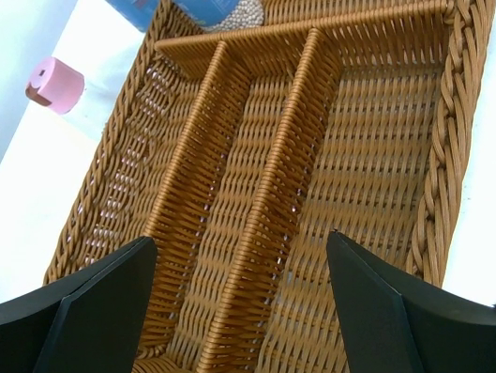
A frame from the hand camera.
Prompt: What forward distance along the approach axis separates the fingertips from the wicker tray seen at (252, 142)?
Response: Approx. 15.4 centimetres.

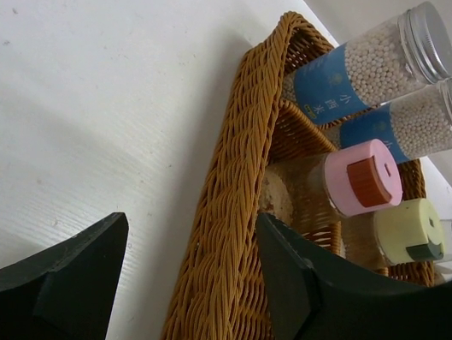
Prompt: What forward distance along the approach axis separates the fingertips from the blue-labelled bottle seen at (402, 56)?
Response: Approx. 13.9 centimetres.

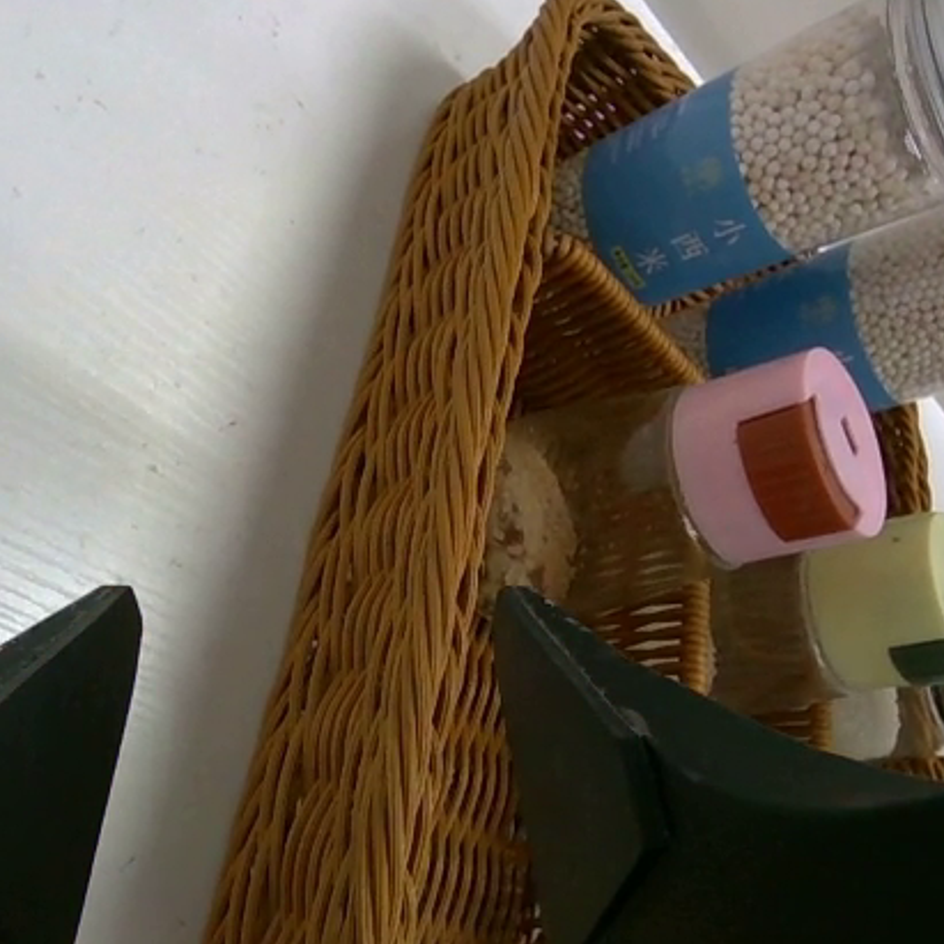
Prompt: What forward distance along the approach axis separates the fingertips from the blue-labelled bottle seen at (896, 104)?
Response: Approx. 13.7 centimetres.

